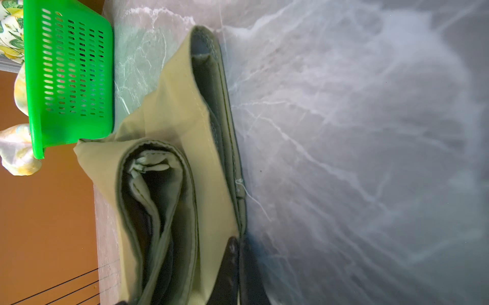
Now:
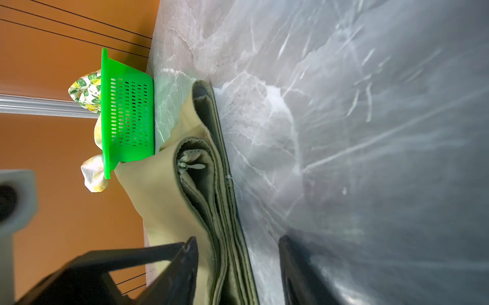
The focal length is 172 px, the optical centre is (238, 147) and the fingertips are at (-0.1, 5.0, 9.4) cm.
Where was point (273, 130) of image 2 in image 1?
[392, 99]
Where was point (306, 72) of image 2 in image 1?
out of view
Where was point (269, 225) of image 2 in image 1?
[354, 268]
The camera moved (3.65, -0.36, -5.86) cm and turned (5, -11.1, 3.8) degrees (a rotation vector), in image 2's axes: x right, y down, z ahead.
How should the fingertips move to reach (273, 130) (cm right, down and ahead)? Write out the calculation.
Same point in image 1: (392, 99)
Lens distortion: small
Corrected for the turn = (392, 99) rotated by (-5, 11.1, -3.8) degrees = (456, 93)
Shift in x = 456 − 273 = 183 px
Pixels from centre = 456 − 238 = 218 px
Depth = (focal length × move right − pixels from centre × move ahead) / shift = (172 × 3.65 − 218 × (-5.86)) / 183 = (627.8 − (-1277.48)) / 183 = 1905.28 / 183 = 10.4 cm
Right of the camera = (x − centre x) × depth / focal length = (273 − 238) × 10.4 / 172 = 2.1 cm
Down from the camera = (y − centre y) × depth / focal length = (130 − 147) × 10.4 / 172 = -1.0 cm
Offset = (right, down, depth) − fingertips = (2.1, -1.0, 10.4) − (-0.1, 5.0, 9.4) = (2.2, -6.0, 1.0) cm
Is that point where the fingertips would close? no
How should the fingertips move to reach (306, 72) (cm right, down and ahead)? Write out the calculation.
Same point in image 1: out of view, so can't triangulate
Depth ≈ 8.5 cm
Right of the camera ≈ 3.4 cm
Down from the camera ≈ -3.5 cm
Offset = (right, down, depth) − fingertips = (3.4, -3.5, 8.5) − (-0.1, 5.0, 9.4) = (3.5, -8.5, -0.9) cm
Is that point where the fingertips would close? no
